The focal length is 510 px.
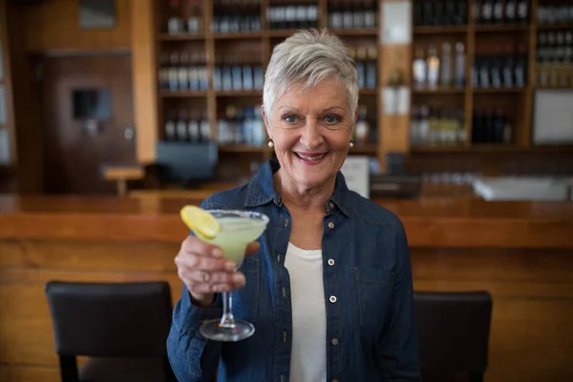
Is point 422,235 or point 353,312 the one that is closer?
point 353,312

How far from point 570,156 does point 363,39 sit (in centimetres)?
249

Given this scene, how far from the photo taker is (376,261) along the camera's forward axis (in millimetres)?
1251

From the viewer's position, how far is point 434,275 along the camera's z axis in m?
2.13

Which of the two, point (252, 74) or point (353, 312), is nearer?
point (353, 312)

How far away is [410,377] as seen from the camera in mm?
1269

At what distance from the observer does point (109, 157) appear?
242 inches

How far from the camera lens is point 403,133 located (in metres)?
5.12

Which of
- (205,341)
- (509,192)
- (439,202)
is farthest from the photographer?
(509,192)

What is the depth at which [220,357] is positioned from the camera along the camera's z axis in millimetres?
1210

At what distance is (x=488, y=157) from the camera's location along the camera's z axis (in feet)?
17.8

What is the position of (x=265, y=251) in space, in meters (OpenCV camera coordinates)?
(-0.05, 0.15, 1.23)

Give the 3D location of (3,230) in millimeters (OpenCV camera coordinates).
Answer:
(-1184, 166, 2121)

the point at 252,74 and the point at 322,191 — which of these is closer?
the point at 322,191

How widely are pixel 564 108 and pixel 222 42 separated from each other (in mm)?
3596

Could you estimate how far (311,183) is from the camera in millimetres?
1205

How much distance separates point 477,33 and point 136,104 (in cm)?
369

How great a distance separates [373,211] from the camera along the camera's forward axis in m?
1.32

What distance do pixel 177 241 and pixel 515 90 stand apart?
4177mm

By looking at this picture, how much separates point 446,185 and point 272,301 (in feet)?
12.1

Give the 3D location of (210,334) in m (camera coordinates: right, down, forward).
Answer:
(-0.16, 0.30, 1.06)

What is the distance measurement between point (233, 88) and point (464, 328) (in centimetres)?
420

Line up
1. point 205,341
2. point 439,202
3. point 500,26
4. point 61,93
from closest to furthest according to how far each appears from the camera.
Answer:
point 205,341 < point 439,202 < point 500,26 < point 61,93
